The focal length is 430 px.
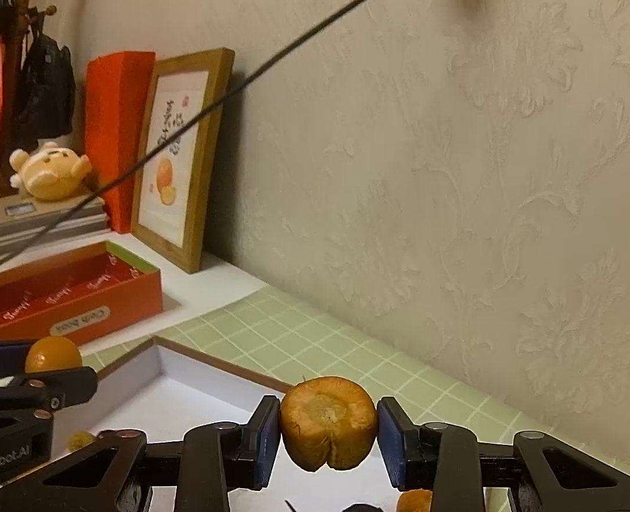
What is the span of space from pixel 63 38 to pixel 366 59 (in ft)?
4.819

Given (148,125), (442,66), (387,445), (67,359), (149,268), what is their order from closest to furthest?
(387,445)
(67,359)
(442,66)
(149,268)
(148,125)

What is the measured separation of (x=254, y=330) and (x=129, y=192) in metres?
0.482

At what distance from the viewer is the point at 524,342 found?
40.6 centimetres

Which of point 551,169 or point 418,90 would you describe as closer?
point 551,169

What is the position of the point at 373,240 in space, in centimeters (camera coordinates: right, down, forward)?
(7.1, -1.9, 52.3)

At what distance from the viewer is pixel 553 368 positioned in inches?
15.17

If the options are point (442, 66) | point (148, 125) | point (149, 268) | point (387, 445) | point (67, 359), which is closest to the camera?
point (387, 445)

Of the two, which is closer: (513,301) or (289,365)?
(513,301)

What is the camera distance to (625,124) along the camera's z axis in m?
0.297

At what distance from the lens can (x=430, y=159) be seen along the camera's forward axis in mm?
448

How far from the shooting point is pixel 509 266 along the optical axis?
16.01 inches

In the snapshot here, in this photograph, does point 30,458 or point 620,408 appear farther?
point 620,408

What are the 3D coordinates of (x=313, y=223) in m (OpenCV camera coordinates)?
(-0.002, -0.044, 0.587)

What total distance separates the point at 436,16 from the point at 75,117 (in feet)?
3.825

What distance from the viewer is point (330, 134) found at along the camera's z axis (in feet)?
1.759

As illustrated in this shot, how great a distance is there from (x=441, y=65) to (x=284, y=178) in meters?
0.278

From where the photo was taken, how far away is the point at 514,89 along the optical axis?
36.5 cm

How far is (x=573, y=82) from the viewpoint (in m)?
0.322

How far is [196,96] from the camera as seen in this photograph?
2.090 ft

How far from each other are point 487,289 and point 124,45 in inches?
39.44

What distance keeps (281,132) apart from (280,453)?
42.7 cm

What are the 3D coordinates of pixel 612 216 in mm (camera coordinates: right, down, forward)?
(263, -42, 323)
